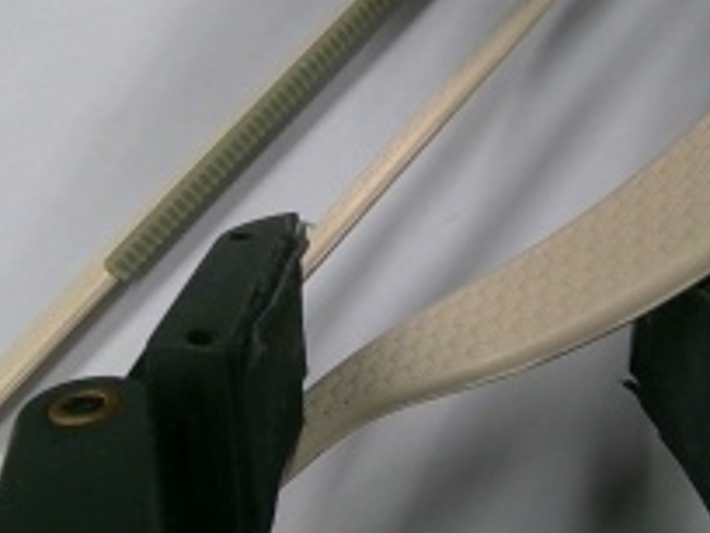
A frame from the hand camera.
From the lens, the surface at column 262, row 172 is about 6.8 in away.
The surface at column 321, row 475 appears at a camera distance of 5.2 in.
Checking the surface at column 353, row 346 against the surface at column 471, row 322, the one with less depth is the surface at column 471, row 322.
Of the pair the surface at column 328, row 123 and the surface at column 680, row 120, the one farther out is the surface at column 328, row 123.
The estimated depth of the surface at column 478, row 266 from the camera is 5.6 in.
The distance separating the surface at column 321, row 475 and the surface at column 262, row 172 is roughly 2.8 in.
